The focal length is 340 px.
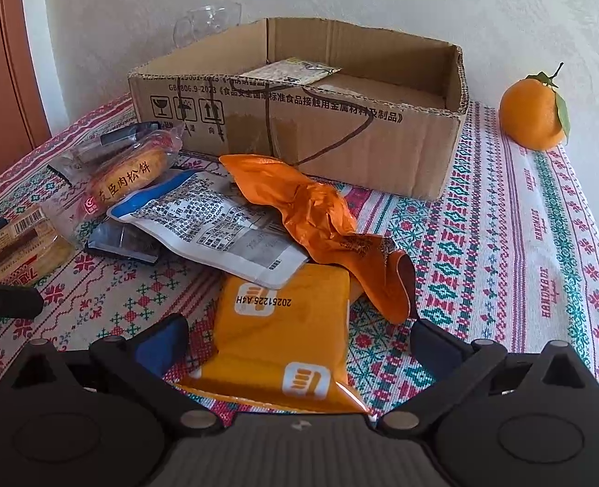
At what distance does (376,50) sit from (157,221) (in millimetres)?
342

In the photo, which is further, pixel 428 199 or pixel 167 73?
pixel 167 73

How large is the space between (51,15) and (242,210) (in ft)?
3.003

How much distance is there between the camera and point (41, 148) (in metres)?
0.298

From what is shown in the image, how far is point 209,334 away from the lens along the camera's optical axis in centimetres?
15.3

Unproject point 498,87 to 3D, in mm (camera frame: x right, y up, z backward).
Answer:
(260, 204, -364)

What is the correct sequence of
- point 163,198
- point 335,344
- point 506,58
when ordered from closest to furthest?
point 335,344
point 163,198
point 506,58

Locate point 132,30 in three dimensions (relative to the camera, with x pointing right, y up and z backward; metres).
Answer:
(-0.332, 0.420, -0.530)

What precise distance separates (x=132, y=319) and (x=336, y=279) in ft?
0.336

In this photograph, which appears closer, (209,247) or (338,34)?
(209,247)

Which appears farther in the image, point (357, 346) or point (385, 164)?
point (385, 164)

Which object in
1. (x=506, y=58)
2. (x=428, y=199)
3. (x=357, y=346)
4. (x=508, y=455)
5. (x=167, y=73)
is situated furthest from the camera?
(x=506, y=58)

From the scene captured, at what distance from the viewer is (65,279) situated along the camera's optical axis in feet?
0.565

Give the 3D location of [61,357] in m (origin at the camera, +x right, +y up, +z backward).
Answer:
(-0.062, -0.030, -0.071)

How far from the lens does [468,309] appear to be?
6.52 inches

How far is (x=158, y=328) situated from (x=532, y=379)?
0.373 feet

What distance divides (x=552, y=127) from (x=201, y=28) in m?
0.460

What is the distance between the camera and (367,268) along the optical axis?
0.148m

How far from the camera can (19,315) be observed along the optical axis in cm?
13.7

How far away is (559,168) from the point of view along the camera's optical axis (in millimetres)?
286

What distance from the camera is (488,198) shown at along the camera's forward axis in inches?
9.39

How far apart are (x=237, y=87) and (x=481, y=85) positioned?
345 millimetres

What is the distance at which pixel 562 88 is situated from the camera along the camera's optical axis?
12.47 inches
